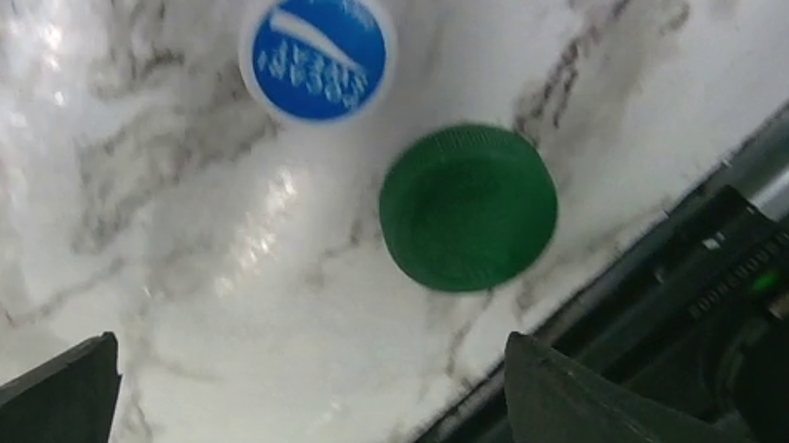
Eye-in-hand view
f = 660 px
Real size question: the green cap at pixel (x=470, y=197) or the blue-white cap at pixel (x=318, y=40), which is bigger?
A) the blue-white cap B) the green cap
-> B
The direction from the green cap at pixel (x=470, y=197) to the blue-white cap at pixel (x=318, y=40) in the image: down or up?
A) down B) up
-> B
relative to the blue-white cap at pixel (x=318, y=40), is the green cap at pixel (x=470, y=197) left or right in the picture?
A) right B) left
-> A
